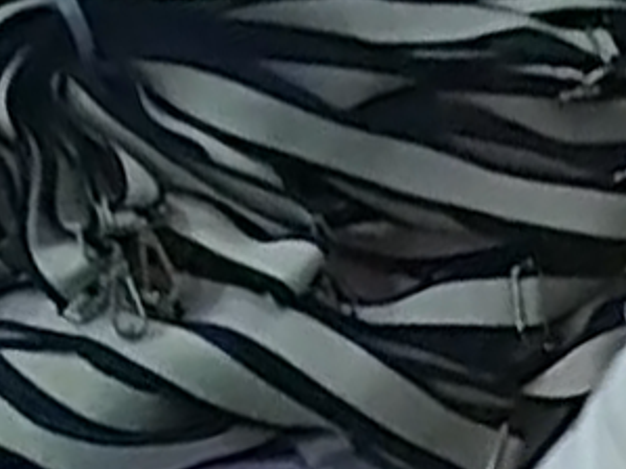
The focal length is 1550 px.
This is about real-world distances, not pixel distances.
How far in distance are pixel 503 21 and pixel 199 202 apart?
8.87 inches

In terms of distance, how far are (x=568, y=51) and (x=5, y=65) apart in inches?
12.87

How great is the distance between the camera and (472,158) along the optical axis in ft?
2.866

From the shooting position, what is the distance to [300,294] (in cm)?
81.5

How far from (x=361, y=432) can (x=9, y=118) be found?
0.242 meters

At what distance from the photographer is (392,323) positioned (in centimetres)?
84.6

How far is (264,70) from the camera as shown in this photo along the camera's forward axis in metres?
0.858

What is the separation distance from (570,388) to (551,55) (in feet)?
0.663

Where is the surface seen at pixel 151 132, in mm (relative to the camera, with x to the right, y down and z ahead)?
(-83, -53, 834)

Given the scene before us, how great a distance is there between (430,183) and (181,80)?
14.5 centimetres

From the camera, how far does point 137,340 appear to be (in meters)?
0.801

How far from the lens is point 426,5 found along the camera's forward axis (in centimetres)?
90.7

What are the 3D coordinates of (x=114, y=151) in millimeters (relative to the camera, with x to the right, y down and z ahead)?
(-100, -42, 812)

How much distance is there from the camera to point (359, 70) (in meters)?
0.866

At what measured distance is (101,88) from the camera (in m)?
0.826

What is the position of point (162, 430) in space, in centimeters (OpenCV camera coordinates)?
(-7.7, 10.1, 81.2)

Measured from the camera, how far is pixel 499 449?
0.838 meters
